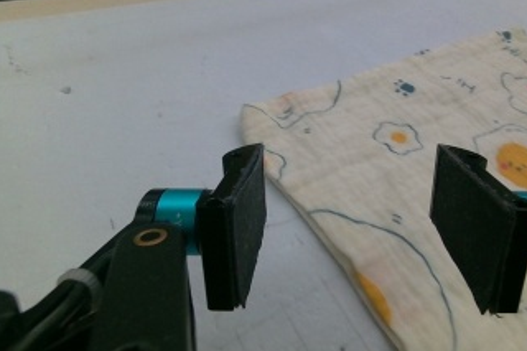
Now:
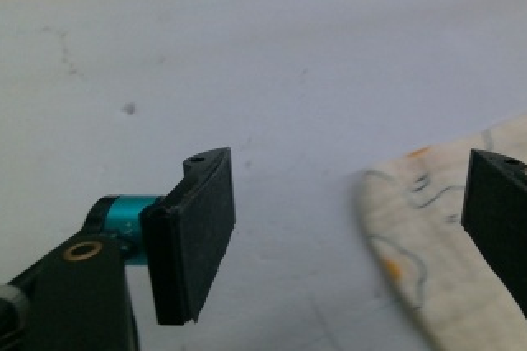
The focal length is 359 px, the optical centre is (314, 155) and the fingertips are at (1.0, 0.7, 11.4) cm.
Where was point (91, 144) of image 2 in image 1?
[36, 113]
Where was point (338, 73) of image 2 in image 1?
[230, 55]
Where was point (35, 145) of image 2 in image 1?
out of view
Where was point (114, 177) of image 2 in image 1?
[56, 131]
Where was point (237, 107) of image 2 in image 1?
[152, 83]
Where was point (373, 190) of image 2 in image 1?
[248, 116]
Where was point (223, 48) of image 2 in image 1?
[140, 48]
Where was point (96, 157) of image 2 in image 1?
[41, 121]
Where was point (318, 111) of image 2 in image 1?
[213, 78]
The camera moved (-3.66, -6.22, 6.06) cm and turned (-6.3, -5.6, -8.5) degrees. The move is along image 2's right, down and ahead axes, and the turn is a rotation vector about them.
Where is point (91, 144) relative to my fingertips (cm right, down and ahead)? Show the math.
Match in image 1: (36, 113)
Lens distortion: small
Without the rotation = (36, 113) rotated by (6.3, 5.6, 8.5) degrees = (94, 40)
Disparity in y = 40 - 144 = -104 px
Pixels from centre = 40 - 155 = -115 px
Depth = (focal length * move down - pixels from centre * move ahead) / disparity = (359 * (-6.22) - (-115) * 6.06) / (-104) = (-2232.98 - (-696.9)) / (-104) = -1536.08 / (-104) = 14.8 cm
Right of the camera = (x - centre x) * depth / focal length = (91 - 314) * 14.8 / 359 = -9.2 cm
Down from the camera = (y - centre y) * depth / focal length = (144 - 155) * 14.8 / 359 = -0.5 cm
Offset = (right, down, depth) - fingertips = (-9.2, -0.5, 14.8) - (1.0, 0.7, 11.4) = (-10.2, -1.2, 3.4) cm
Would the fingertips close on that exact spot? no
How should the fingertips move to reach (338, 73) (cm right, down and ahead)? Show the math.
Match in image 1: (230, 55)
Lens distortion: small
Without the rotation = (230, 55) rotated by (6.3, 5.6, 8.5) degrees = (283, 4)
Disparity in y = 4 - 73 = -69 px
Pixels from centre = 4 - 155 = -151 px
Depth = (focal length * move down - pixels from centre * move ahead) / disparity = (359 * (-6.22) - (-151) * 6.06) / (-69) = (-2232.98 - (-915.06)) / (-69) = -1317.92 / (-69) = 19.1 cm
Right of the camera = (x - centre x) * depth / focal length = (338 - 314) * 19.1 / 359 = 1.3 cm
Down from the camera = (y - centre y) * depth / focal length = (73 - 155) * 19.1 / 359 = -4.4 cm
Offset = (right, down, depth) - fingertips = (1.3, -4.4, 19.1) - (1.0, 0.7, 11.4) = (0.3, -5.1, 7.7) cm
Would the fingertips close on that exact spot? no
